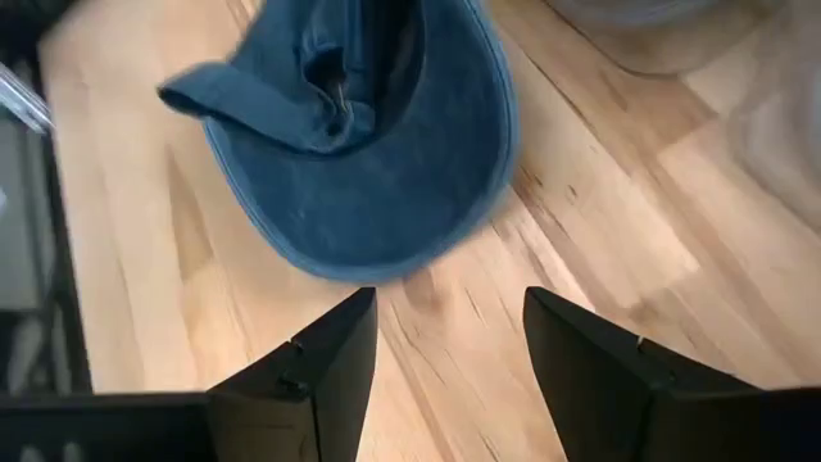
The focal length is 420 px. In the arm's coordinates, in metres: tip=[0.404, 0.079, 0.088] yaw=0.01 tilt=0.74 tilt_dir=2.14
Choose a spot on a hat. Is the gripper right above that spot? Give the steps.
Hat: pixel (354, 108)
Going straight down, the gripper lands at: (531, 319)
Error right in the image ~ -0.084 m
Error up in the image ~ 0.116 m
Image right, in the arm's axes = (cos(yaw), sin(yaw)) = (cos(0.01), sin(0.01)) = (1.000, 0.010)
Image up, in the arm's axes = (-sin(yaw), cos(yaw)) = (-0.010, 1.000)
Move = error right * image right + error up * image up = -0.084 * (1.000, 0.010) + 0.116 * (-0.010, 1.000) = (-0.085, 0.115) m
Target = tip + move = (0.404, 0.079) + (-0.085, 0.115) = (0.319, 0.194) m
Length of the move = sqrt((-0.085)**2 + 0.115**2) = 0.143 m
Lined up (within 0.02 m)? 0.143 >= 0.02, so no
